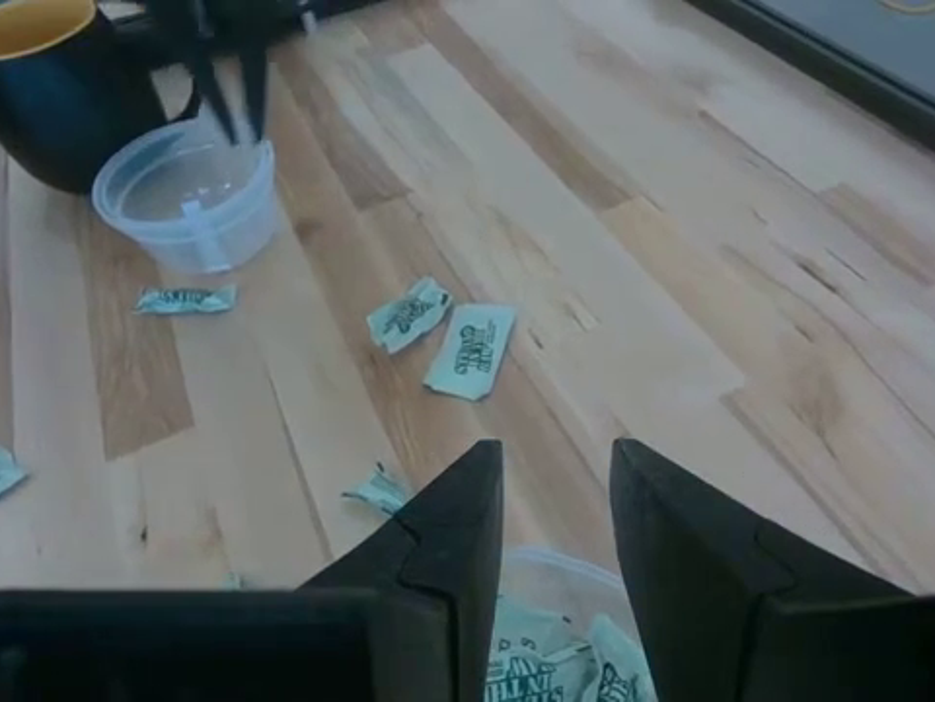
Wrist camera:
If the cup were nudged slightly to the left from the camera's view, would the cup and the pale green sachet at (x=462, y=373) end up closer together or further apart? Answer: further apart
Which edge of the image, left or right, should be trimmed inward to remove the pale green sachet at (x=462, y=373) while keeping the cup? Answer: right
